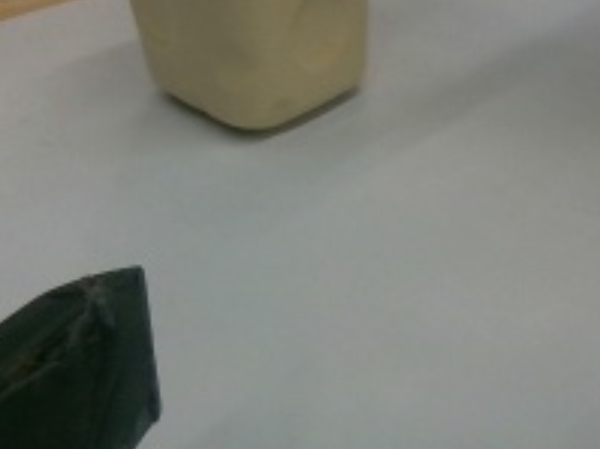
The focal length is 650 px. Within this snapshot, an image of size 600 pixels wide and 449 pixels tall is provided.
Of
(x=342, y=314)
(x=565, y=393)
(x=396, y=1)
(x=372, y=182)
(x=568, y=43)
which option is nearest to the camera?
(x=565, y=393)

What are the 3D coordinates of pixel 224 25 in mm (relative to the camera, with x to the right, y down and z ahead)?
(-27, -75, 262)

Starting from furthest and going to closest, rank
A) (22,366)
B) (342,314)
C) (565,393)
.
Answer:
(342,314) → (565,393) → (22,366)

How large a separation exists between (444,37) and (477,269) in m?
0.19

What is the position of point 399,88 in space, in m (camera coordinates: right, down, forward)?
(0.049, -0.066, 0.321)

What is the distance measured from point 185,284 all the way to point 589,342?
0.437 ft

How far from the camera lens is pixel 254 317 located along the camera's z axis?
21.2 centimetres

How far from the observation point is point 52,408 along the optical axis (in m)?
0.07

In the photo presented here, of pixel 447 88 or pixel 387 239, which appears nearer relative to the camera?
pixel 387 239

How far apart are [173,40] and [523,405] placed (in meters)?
0.20

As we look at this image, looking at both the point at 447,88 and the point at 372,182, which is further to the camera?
the point at 447,88

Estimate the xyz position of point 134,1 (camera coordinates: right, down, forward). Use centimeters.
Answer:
(-6.7, -9.3, 29.5)

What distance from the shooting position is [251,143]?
0.955 ft

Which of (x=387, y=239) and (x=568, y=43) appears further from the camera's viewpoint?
(x=568, y=43)

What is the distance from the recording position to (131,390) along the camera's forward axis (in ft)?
0.29

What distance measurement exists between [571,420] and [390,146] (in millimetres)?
147

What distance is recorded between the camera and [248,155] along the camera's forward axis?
0.928 feet

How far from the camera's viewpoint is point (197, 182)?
27.1 cm

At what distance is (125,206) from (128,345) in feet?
0.59

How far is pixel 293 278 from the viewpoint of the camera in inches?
8.83

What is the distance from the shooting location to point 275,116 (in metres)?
0.29

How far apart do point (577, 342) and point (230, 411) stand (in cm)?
10.7

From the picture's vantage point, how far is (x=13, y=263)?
0.24 metres
